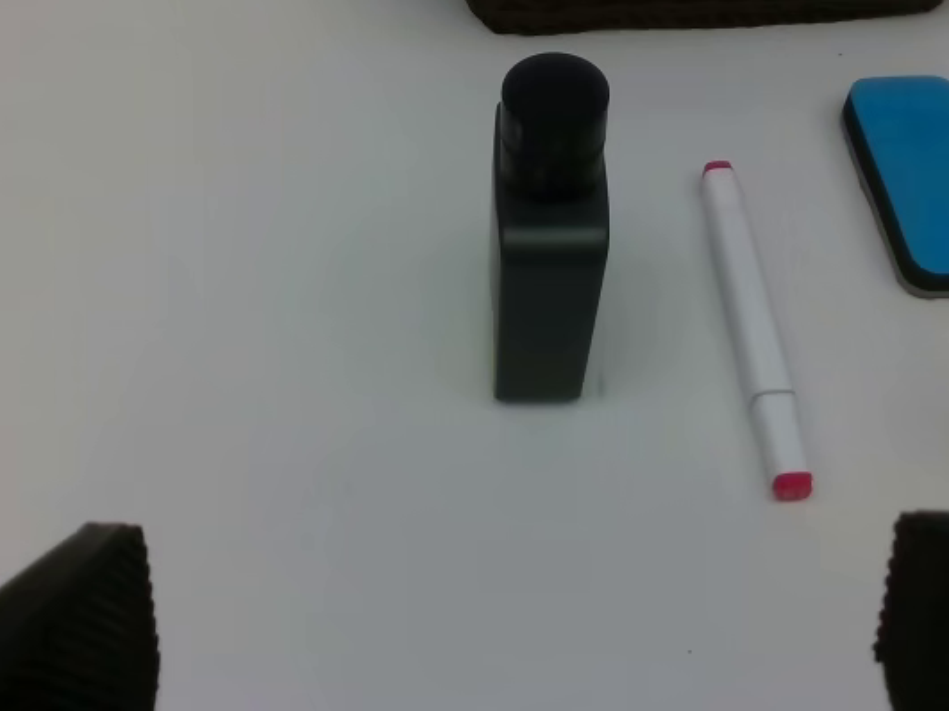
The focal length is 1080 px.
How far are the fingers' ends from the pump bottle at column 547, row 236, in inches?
8.4

